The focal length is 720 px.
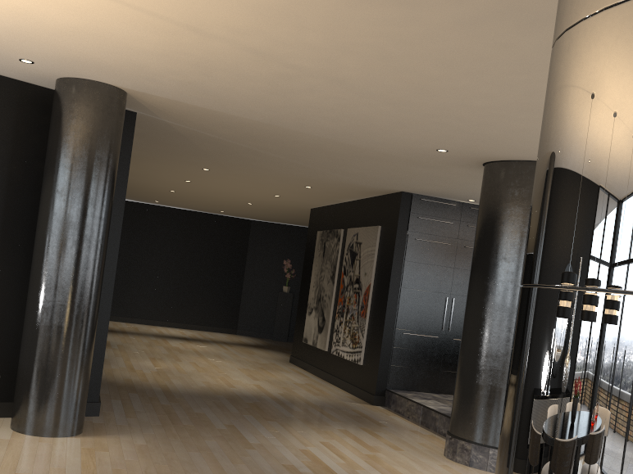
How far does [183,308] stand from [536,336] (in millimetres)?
15331

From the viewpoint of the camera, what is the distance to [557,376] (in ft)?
5.00

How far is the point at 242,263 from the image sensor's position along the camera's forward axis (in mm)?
16930

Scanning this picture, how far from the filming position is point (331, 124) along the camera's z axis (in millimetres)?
6007

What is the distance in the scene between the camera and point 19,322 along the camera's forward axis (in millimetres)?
5828

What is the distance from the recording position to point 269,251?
1699cm

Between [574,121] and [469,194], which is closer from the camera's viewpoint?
[574,121]

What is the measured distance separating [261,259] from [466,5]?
45.6 feet

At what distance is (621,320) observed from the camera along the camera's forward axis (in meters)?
1.41

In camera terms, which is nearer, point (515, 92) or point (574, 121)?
point (574, 121)

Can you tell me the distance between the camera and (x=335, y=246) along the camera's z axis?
1117cm

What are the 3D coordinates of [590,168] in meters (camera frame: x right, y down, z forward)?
(0.57, -0.14, 1.54)

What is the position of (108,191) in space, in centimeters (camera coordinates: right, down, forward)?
(-163, -35, 563)

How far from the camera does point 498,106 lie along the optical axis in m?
4.87

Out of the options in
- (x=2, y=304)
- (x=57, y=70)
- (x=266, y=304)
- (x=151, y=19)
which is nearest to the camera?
(x=151, y=19)

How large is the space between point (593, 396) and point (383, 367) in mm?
7797

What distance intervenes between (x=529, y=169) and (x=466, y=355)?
5.69ft

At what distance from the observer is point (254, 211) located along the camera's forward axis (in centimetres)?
1484

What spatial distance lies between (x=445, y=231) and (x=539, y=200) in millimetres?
7766

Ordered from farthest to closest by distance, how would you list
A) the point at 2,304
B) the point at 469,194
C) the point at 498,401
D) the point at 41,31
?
the point at 469,194, the point at 498,401, the point at 2,304, the point at 41,31

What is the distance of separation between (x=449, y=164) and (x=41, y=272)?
3866 mm

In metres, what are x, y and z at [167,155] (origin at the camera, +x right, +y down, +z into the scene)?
(-1.80, -0.99, 8.75)

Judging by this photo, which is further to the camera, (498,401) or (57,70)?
(498,401)
